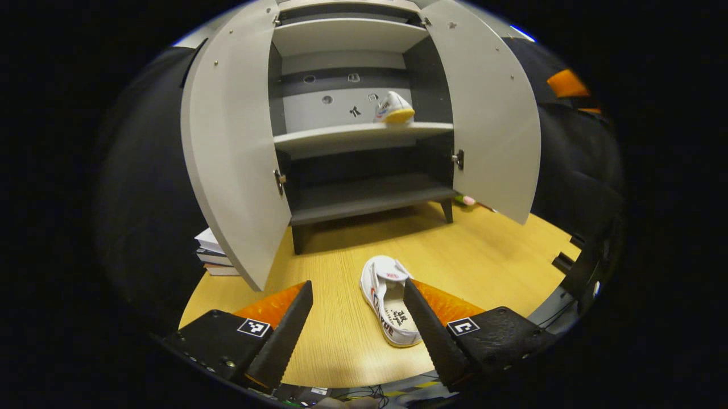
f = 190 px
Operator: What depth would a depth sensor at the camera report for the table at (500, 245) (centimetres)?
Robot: around 37.4 centimeters
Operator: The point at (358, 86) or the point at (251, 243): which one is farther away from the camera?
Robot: the point at (358, 86)
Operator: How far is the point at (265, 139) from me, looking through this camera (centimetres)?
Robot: around 27.3 centimeters
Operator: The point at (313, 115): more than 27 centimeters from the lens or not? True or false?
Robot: true
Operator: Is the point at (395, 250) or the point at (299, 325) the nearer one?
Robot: the point at (299, 325)
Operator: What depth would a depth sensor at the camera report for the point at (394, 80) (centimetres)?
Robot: around 51.5 centimeters
